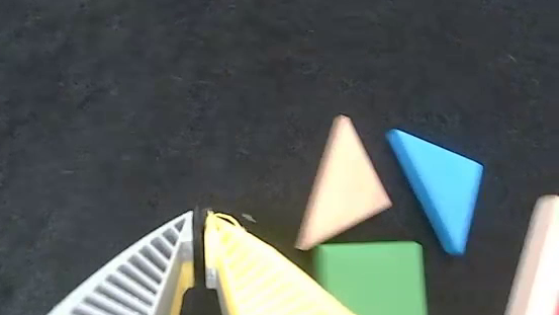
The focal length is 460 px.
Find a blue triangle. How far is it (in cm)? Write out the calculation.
Pixel: (443, 177)
Edges: (416, 197), (479, 164)
Size in pixels = √((479 − 416)² + (197 − 164)²) = 71 px
Real size ≈ 2.5 cm
Depth = focal length × real size / size in pixels = 460 × 2.5 / 71 = 16.2 cm
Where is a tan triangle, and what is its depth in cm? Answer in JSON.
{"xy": [349, 194], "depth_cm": 15.4}
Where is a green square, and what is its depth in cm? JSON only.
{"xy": [375, 279], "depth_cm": 15.0}
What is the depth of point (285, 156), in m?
0.16
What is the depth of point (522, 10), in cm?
18.7
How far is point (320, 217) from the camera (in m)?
0.15
